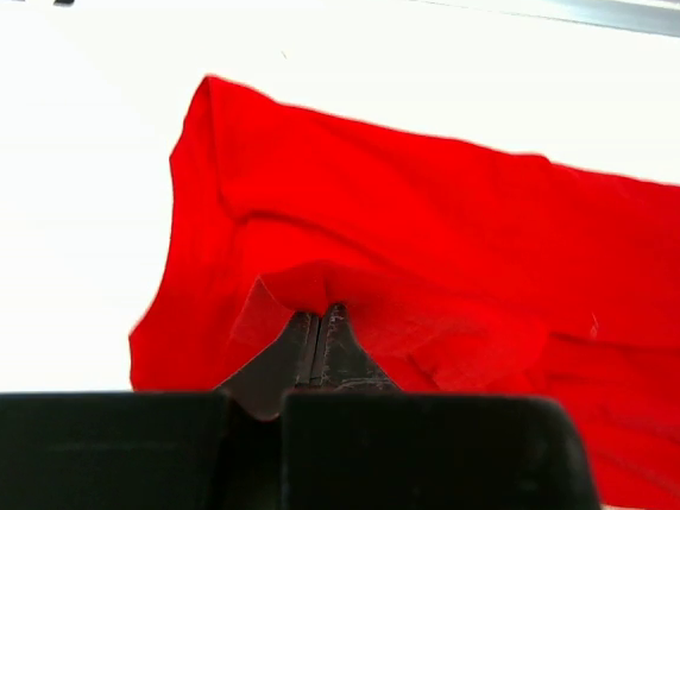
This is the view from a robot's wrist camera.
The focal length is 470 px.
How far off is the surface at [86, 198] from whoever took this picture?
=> Around 32.4 centimetres.
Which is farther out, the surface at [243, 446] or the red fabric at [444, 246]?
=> The red fabric at [444, 246].
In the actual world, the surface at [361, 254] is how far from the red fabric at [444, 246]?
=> Around 5.7 centimetres.
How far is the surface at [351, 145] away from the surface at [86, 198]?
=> Around 18.9 centimetres.
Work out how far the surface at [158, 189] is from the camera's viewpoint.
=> Around 32.5 centimetres.
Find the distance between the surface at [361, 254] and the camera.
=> Around 32.2 centimetres.
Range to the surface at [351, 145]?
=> Around 32.7 centimetres.
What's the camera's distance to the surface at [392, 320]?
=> Around 28.8 centimetres.
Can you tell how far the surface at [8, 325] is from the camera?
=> Around 31.7 centimetres.
